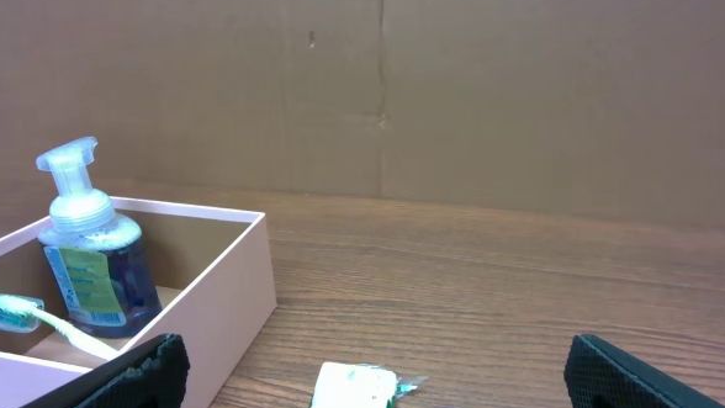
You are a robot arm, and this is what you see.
gripper to the spot located at (349, 399): go left or go right?

That's left.

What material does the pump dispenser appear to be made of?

The pump dispenser appears to be made of translucent plastic.

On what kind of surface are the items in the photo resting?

The items are resting on a brown surface with a wood-grain pattern.

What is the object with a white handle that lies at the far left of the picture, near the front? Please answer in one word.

Toothbrush

